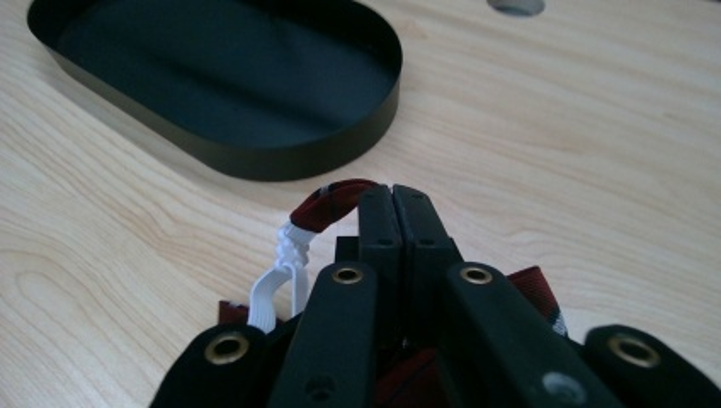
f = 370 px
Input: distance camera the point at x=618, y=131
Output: 23.3 centimetres
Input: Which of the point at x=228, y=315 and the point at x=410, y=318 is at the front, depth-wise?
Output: The point at x=410, y=318
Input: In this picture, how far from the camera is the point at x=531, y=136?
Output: 23.0 centimetres
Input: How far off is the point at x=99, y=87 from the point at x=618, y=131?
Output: 33.4 centimetres
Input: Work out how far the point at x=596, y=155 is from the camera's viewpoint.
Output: 22.2 centimetres
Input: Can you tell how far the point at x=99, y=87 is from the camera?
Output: 23.8 centimetres
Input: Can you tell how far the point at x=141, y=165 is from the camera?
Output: 22.2 centimetres
